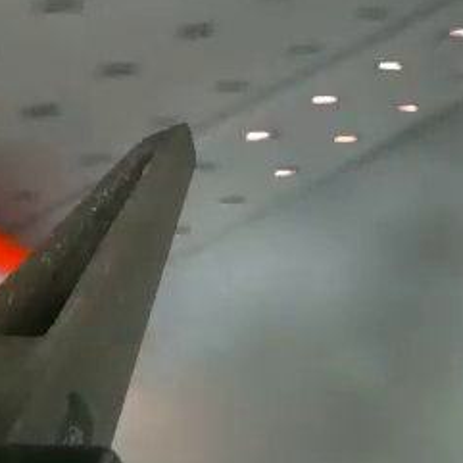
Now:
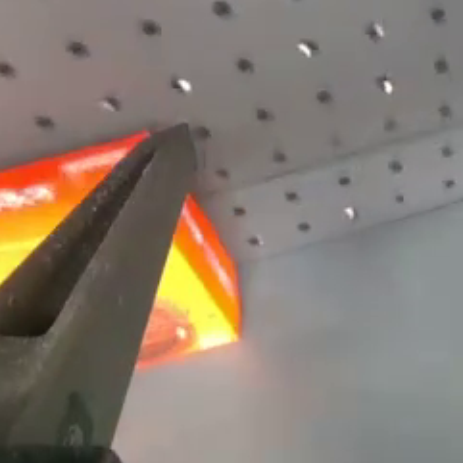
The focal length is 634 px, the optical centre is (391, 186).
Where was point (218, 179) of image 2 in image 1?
[21, 204]
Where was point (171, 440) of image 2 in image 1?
out of view
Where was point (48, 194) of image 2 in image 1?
out of view
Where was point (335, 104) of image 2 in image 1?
[139, 75]
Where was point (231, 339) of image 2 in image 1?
hidden
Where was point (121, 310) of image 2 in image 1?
on the gripper
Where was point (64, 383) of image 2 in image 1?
on the gripper
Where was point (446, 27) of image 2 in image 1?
out of view
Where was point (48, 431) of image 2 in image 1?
on the gripper
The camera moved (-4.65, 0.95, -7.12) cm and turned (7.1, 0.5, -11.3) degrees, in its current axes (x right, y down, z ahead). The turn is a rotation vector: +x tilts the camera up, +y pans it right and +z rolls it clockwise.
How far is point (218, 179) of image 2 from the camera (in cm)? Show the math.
Match in image 1: (21, 204)
Lens distortion: too large to triangulate
Depth by eye ≈ 26.7 cm
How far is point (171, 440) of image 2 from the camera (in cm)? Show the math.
Match in image 1: out of view, so can't triangulate
Depth by eye ≈ 26.5 cm
